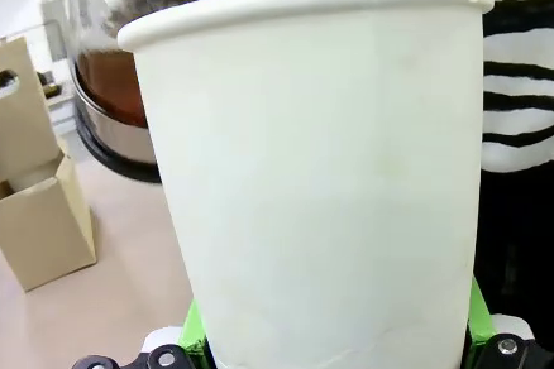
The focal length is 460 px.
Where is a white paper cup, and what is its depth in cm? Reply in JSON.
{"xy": [314, 108], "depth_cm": 7.1}
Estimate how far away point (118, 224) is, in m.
0.474
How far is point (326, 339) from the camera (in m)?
0.086
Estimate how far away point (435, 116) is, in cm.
7.6
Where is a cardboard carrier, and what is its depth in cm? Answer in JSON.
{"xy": [36, 206], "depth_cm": 35.6}
